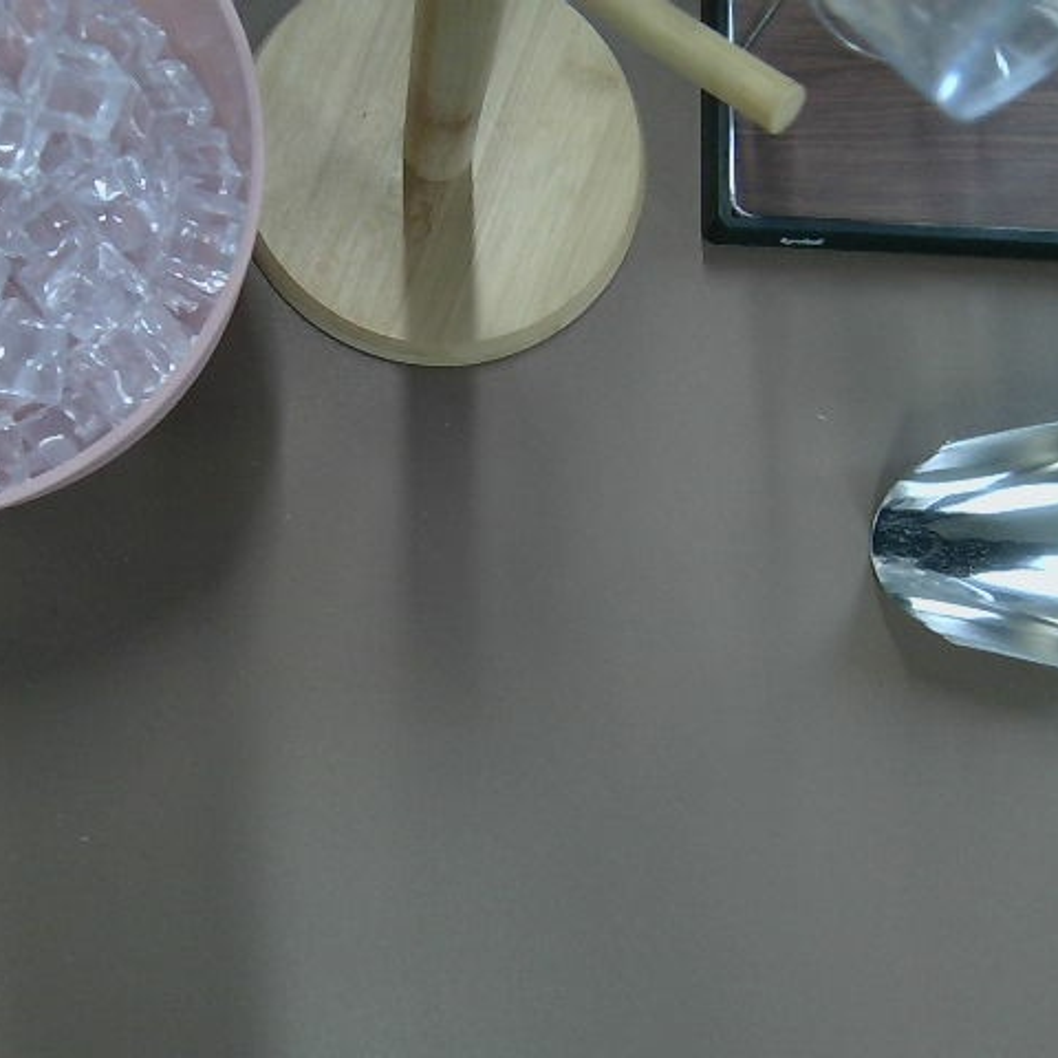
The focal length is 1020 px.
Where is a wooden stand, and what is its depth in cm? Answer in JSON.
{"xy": [444, 177], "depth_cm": 35.8}
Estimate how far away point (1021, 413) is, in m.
0.38
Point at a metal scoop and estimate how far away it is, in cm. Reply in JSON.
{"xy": [1003, 543], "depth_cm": 35.2}
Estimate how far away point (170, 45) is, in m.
0.31
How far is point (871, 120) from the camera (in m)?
0.38
